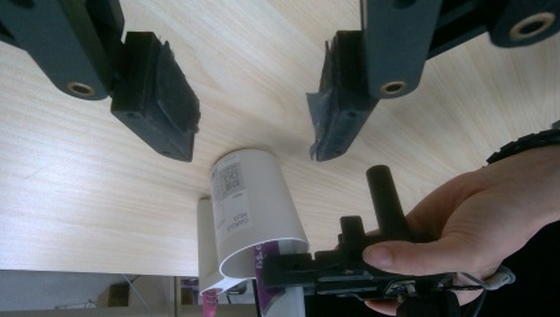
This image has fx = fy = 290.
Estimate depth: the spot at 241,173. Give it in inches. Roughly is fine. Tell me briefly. About 10 inches from the camera.
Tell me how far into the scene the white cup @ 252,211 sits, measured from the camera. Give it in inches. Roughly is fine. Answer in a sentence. The white cup @ 252,211 sits about 9 inches away.
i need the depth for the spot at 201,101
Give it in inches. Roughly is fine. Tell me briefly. 9 inches.
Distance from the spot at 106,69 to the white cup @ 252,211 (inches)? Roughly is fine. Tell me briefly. Roughly 7 inches.
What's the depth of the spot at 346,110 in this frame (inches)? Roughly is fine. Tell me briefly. Estimated at 3 inches.
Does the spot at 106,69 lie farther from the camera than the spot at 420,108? no
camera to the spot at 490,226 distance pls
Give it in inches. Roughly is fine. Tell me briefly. Somewhere near 7 inches.
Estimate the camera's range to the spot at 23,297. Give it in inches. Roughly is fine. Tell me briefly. About 63 inches.
